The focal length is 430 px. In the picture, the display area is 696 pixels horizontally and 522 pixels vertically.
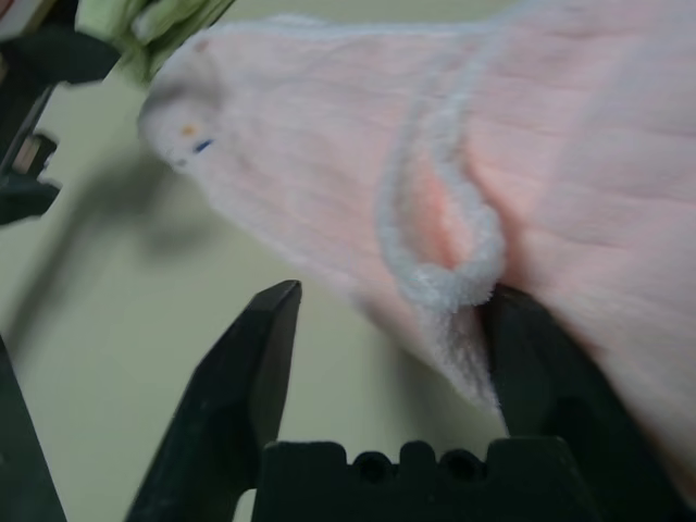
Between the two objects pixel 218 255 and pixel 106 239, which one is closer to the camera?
pixel 218 255

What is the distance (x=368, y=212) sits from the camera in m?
0.16

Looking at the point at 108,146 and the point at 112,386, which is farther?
the point at 108,146

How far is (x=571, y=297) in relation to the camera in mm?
96

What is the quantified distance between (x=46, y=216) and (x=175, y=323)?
239 mm

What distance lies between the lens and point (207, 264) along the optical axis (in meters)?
0.22

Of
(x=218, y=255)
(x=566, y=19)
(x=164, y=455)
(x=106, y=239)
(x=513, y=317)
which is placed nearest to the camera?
(x=164, y=455)

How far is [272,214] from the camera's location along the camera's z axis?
0.19 metres

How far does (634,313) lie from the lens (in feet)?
0.28

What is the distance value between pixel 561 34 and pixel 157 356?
214mm

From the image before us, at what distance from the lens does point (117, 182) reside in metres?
0.32

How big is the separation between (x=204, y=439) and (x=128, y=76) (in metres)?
0.35

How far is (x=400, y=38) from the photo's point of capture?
18.3 centimetres

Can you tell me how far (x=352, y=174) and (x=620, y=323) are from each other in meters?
0.11

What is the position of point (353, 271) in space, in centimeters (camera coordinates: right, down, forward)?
(0.4, 0.3, 15.6)

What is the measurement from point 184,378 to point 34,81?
18.7 centimetres

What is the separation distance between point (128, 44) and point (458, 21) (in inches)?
10.09

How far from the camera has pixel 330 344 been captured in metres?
0.16

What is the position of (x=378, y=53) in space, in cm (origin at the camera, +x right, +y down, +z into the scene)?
(1.6, -9.0, 18.6)

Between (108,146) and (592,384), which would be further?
(108,146)

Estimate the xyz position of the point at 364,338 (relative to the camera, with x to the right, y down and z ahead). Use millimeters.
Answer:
(8, 28, 154)

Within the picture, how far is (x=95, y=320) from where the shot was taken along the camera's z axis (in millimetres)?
260

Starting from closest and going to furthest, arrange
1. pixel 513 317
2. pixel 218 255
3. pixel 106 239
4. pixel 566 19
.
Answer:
pixel 513 317, pixel 566 19, pixel 218 255, pixel 106 239
